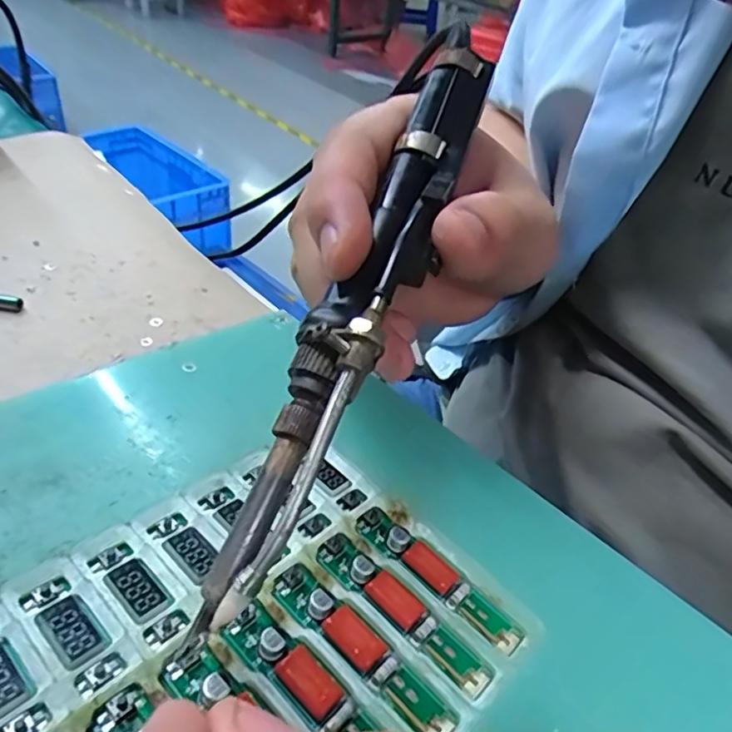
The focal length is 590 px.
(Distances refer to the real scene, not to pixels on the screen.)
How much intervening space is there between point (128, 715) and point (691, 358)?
218mm

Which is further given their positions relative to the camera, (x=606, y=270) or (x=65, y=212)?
(x=65, y=212)

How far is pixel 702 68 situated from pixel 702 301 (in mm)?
80

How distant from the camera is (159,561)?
0.16 meters

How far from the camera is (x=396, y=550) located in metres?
0.18

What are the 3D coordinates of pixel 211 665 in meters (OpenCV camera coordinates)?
(-0.036, 0.071, 0.138)

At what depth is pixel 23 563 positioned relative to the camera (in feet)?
0.48

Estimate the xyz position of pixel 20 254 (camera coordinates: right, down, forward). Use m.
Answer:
(-0.187, -0.060, 0.318)

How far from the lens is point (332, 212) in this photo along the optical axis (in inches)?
6.19

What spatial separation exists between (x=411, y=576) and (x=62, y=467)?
10.7 centimetres

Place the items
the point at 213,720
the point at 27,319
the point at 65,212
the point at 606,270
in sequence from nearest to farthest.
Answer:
the point at 213,720, the point at 606,270, the point at 27,319, the point at 65,212

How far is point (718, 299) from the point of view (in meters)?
0.22

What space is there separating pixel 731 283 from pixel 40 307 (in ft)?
0.97

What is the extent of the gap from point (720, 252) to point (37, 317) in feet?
0.95

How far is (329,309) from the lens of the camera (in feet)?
0.53

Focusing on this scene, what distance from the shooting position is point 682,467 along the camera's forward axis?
225mm

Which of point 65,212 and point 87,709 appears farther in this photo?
point 65,212

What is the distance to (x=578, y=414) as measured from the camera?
10.14 inches

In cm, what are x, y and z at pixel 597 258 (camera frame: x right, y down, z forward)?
(9.8, -4.5, 24.8)

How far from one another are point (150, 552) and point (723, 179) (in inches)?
8.63

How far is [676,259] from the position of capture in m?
0.23

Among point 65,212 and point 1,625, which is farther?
point 65,212

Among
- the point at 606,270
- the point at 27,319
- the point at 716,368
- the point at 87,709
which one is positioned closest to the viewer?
the point at 87,709
